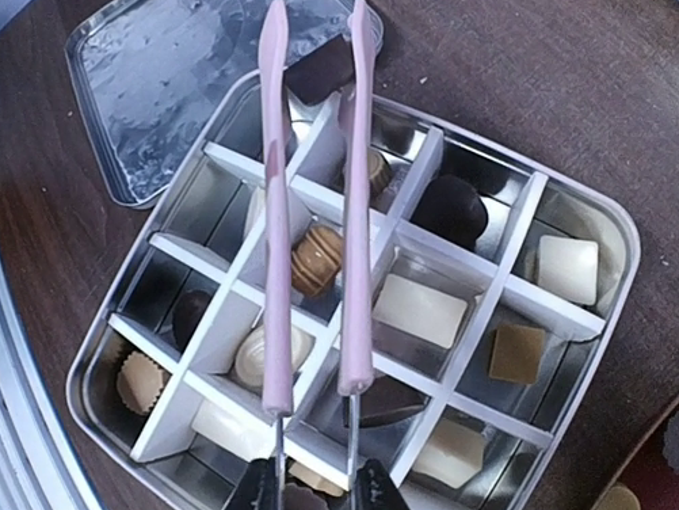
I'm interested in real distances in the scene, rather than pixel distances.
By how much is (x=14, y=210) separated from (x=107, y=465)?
0.19 metres

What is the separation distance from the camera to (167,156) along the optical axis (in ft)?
0.83

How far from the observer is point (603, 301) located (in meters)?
0.17

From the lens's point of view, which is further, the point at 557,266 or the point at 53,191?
the point at 53,191

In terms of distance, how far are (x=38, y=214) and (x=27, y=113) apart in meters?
0.10

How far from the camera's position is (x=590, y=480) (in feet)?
0.58

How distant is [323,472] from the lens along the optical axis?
0.15m

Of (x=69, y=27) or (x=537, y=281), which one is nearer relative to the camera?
(x=537, y=281)

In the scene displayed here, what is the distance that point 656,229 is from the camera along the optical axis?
19.6 cm

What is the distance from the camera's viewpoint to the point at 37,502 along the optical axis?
0.713 ft

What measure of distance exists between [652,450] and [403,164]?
180 millimetres

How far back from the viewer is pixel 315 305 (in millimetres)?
213

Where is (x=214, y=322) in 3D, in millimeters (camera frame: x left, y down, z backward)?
(48, 27, -174)

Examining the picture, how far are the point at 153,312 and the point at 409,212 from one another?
13.0cm

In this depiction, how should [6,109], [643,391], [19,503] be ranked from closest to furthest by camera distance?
[643,391]
[19,503]
[6,109]

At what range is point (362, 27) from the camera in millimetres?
130

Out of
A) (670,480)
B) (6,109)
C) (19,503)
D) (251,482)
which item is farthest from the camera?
(6,109)

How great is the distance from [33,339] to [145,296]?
4.72 inches

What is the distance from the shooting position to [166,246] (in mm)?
185

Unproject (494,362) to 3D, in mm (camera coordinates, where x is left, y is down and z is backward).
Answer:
(-63, 44, -178)

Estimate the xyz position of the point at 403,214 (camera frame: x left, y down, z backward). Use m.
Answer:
(-0.024, -0.015, -0.172)

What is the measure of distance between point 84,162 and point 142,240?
0.14 metres

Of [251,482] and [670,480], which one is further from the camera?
[670,480]
